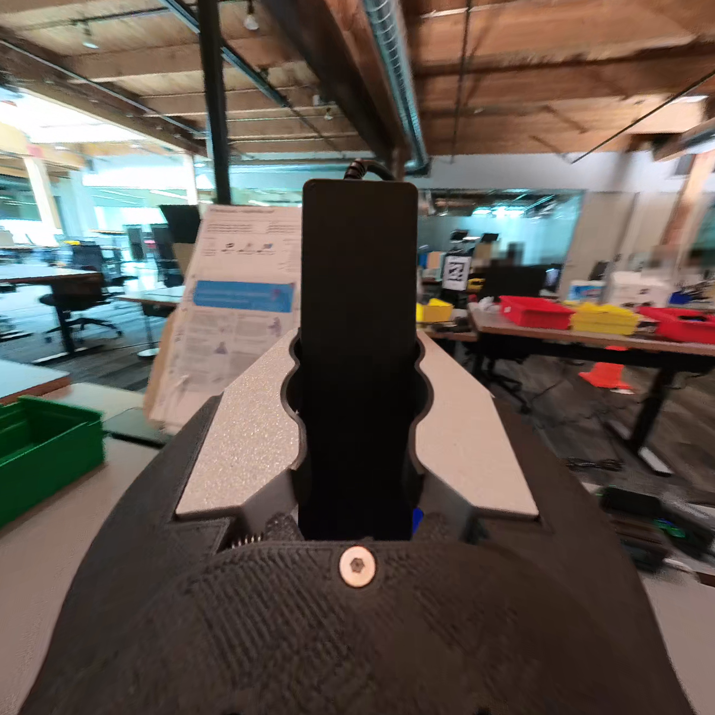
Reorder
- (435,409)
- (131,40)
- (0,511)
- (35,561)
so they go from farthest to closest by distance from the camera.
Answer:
1. (131,40)
2. (0,511)
3. (35,561)
4. (435,409)

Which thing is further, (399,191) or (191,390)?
(191,390)

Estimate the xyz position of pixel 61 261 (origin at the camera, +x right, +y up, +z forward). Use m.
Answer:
(-4.541, 1.475, 4.598)

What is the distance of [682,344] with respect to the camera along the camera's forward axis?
1416 millimetres

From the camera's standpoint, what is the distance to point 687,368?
1.460 metres

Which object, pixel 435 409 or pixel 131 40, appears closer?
pixel 435 409

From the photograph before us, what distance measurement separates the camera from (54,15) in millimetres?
3407

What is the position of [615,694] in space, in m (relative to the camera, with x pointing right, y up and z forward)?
(0.033, -0.043, 0.038)

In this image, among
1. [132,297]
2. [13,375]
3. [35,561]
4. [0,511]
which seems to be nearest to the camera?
[35,561]

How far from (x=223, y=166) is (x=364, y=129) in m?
4.079

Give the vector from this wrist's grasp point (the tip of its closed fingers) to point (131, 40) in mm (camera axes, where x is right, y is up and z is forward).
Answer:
(-2908, 4066, 3703)

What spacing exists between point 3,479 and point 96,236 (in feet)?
20.463

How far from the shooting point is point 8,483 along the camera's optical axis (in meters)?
0.437

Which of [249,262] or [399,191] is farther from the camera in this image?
[249,262]

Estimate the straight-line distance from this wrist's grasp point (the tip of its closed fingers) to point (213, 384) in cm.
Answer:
45.7

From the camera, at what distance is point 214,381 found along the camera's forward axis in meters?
0.530

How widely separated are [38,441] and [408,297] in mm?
867

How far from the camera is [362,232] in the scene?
10.8 cm

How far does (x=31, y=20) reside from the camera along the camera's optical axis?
3504 mm

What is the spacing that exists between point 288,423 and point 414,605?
0.049m

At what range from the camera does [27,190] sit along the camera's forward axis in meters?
4.983

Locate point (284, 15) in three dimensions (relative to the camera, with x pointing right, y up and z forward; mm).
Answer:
(-533, 2493, 2187)

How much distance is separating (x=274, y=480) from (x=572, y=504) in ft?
0.211

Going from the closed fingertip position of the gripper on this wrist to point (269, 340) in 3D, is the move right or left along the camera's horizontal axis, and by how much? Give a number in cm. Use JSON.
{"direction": "left", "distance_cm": 15.2}

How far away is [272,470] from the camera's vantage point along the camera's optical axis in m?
0.069

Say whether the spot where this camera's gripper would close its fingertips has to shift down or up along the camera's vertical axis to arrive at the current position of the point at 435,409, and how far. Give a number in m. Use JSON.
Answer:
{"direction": "down", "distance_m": 0.029}

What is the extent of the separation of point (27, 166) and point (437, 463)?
794.7 centimetres
